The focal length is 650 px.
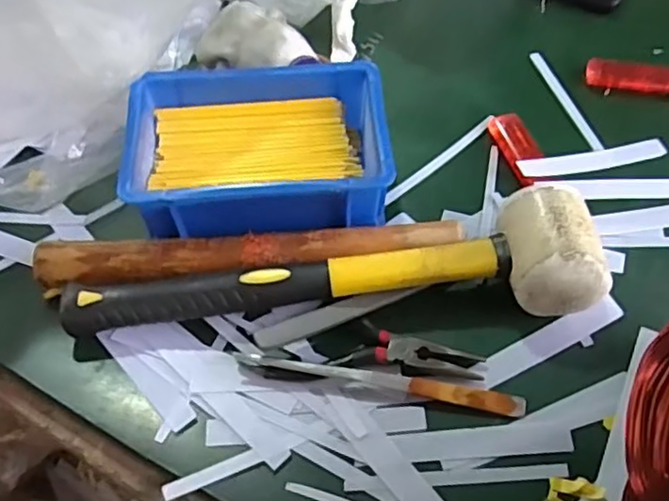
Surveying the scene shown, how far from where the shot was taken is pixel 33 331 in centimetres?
36.2

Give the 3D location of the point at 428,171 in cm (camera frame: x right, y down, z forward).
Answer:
(6.0, -5.0, 41.6)

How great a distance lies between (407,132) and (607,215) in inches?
5.46

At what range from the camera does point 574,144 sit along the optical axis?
1.395 ft

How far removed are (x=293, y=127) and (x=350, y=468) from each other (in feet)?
0.666

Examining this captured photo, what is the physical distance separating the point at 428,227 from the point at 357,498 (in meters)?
0.150

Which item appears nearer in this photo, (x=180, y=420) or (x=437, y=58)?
(x=180, y=420)

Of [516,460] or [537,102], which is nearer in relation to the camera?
[516,460]

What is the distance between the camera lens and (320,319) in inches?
13.56

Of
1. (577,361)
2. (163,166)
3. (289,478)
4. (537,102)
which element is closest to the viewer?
(289,478)

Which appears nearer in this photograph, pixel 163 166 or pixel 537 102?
pixel 163 166

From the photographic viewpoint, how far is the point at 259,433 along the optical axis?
0.320m

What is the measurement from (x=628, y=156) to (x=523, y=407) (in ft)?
0.628

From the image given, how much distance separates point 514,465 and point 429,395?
0.054 m

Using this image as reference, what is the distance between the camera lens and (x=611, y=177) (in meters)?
0.407

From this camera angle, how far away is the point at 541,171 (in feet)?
1.292

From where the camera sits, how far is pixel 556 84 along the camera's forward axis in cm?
45.7

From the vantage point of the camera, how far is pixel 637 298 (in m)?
0.360

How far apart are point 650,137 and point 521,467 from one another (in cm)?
24.5

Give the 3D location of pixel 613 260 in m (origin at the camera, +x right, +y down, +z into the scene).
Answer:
(0.165, 0.006, 0.376)

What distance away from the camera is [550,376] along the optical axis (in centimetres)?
33.6

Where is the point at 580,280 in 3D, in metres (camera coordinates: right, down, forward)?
(0.124, 0.015, 0.320)

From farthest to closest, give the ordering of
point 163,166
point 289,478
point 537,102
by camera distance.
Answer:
point 537,102 > point 163,166 > point 289,478
